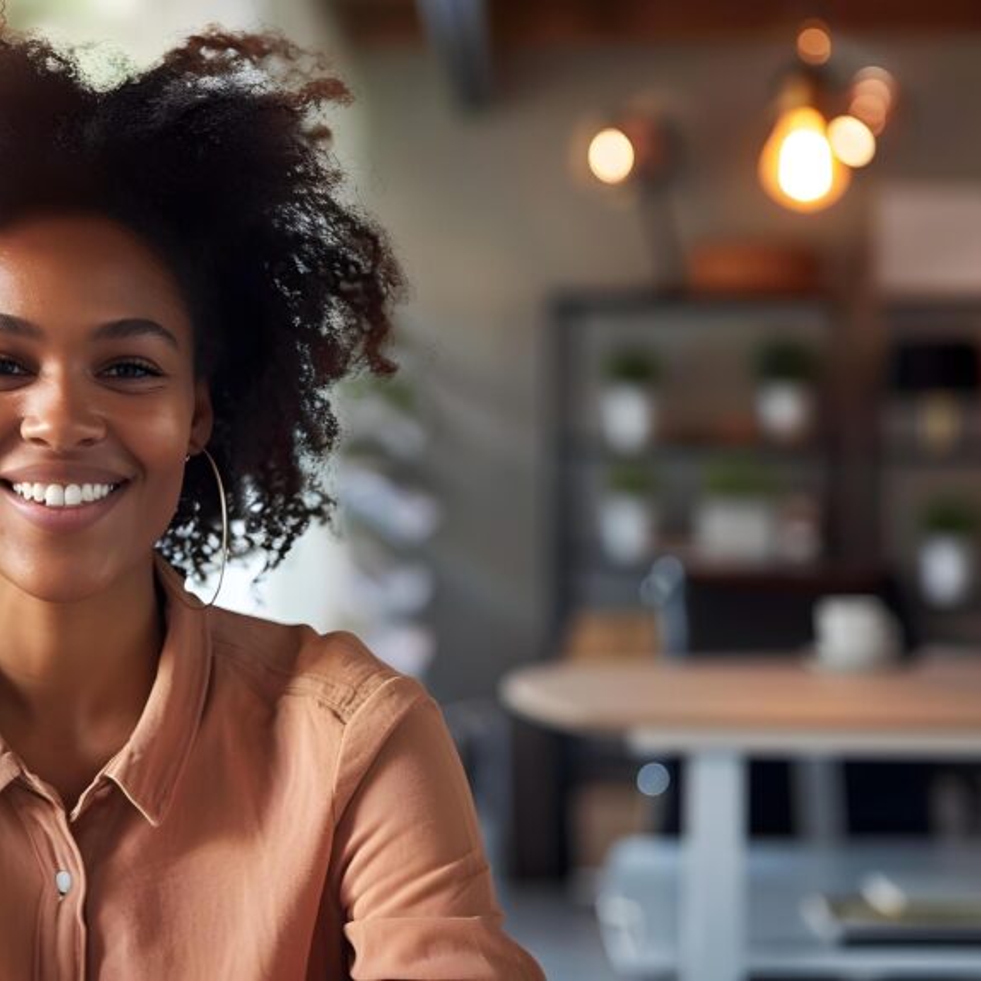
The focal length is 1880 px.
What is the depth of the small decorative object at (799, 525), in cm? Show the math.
Opposite edges: (799, 494), (799, 566)
Real size ≈ 23.4 cm
Apparent size = 566 - 494 = 72 px
Distance = focal length · real size / apparent size = 1880 · 23.4 / 72 = 611.0 cm
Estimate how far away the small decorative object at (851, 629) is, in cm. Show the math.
Opposite edges: (813, 633), (901, 633)
Real size ≈ 16.6 cm
Apparent size = 901 - 813 = 88 px
Distance = focal length · real size / apparent size = 1880 · 16.6 / 88 = 354.6 cm
